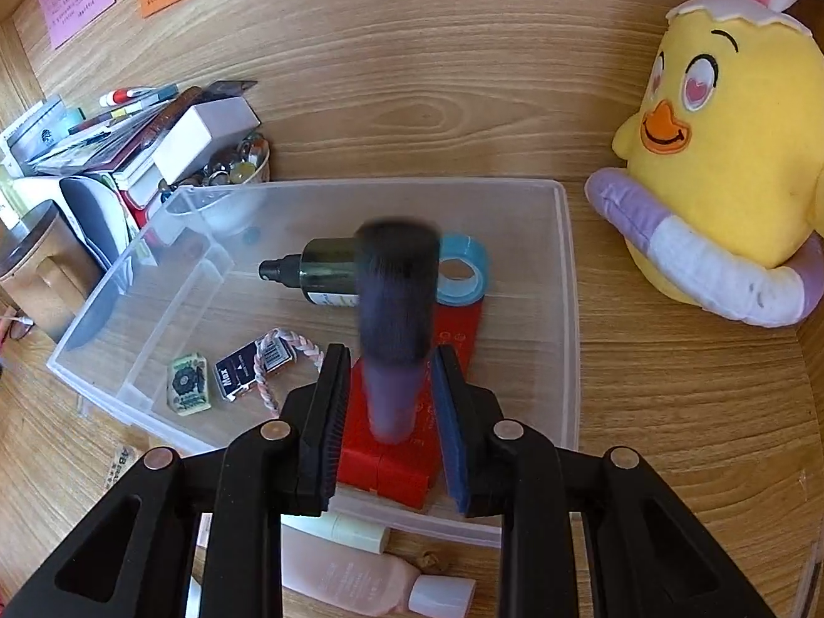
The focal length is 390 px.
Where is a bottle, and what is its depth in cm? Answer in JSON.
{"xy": [325, 280], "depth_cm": 22.1}
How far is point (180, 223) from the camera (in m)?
0.26
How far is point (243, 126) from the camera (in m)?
0.31
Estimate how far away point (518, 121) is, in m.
0.28
